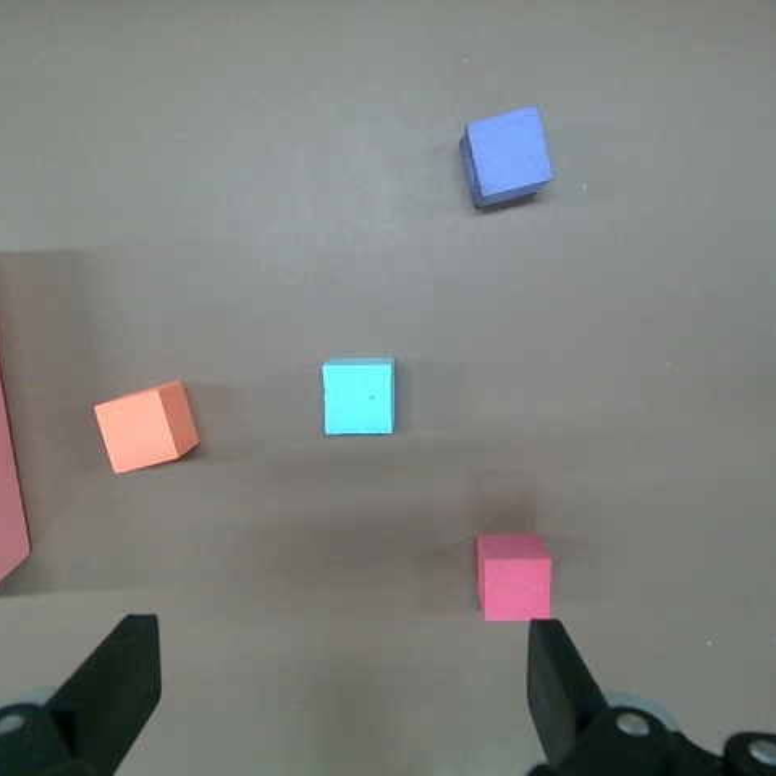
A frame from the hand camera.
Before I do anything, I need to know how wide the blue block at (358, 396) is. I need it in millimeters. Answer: 60 mm.
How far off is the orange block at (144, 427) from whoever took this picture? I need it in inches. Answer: 21.2 in.
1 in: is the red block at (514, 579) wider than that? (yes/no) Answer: Yes.
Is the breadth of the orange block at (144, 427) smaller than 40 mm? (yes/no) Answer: No.
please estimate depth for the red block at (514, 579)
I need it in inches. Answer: 21.8 in.
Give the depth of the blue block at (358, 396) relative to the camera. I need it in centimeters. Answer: 52.9 cm.
